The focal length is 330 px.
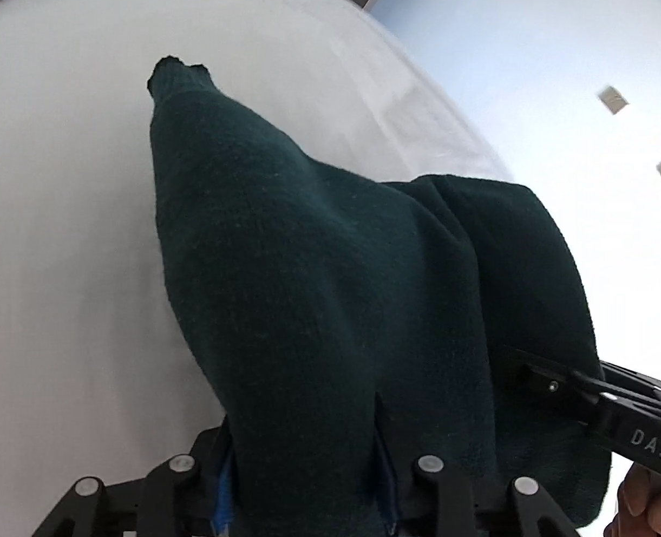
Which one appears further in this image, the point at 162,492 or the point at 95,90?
the point at 95,90

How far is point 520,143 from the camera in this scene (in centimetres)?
120.3

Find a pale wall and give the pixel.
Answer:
[576, 49]

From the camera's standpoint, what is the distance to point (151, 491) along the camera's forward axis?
0.184 feet

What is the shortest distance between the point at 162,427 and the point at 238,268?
0.365ft

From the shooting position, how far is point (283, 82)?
0.352 metres

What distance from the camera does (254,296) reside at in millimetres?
90

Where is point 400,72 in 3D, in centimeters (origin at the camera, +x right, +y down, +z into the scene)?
(13.9, -37.7, 55.1)

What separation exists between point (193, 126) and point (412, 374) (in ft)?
0.453

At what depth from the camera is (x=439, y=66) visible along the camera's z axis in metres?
1.446

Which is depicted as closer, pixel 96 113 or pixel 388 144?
pixel 96 113

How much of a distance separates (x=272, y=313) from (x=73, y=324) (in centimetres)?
13.6

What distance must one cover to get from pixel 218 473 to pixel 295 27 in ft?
2.118

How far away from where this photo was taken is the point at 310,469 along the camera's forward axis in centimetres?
8.2

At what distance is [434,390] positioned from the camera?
0.464 feet

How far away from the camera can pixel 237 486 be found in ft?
0.264

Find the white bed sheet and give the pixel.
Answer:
(7, 266)

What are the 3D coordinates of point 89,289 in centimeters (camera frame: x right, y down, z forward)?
(-13.7, 0.8, 15.5)

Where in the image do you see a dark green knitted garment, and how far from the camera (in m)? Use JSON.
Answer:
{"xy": [305, 276], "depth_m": 0.098}
